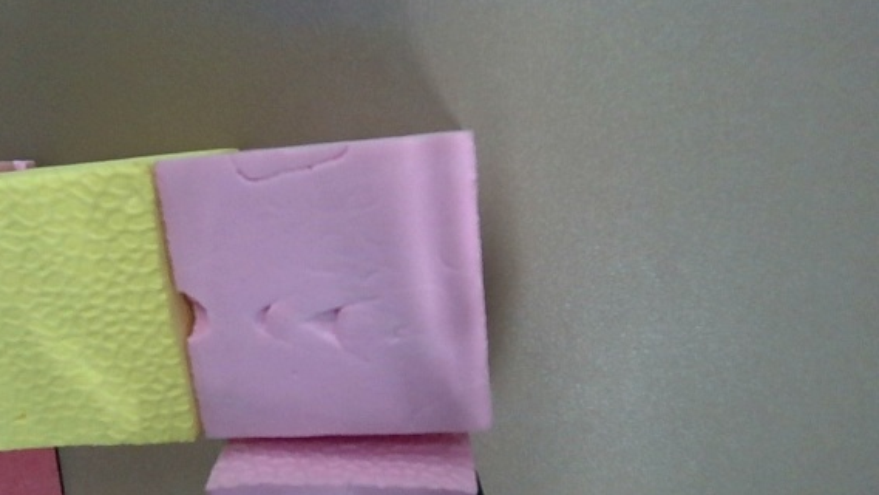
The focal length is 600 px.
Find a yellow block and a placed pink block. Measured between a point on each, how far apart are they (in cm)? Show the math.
Yellow block: at (39, 303), depth ≈ 12.1 cm
Placed pink block: at (328, 260), depth ≈ 11.6 cm
Gap across the image ≈ 6.0 cm
Depth gap = 12.1 − 11.6 = 0.5 cm
Total distance = √(gap across the image² + depth gap²) = √(6.0² + 0.5²) = 6.0 cm
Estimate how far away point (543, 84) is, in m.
0.157
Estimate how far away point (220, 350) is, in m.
0.123
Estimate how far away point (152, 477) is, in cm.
20.2
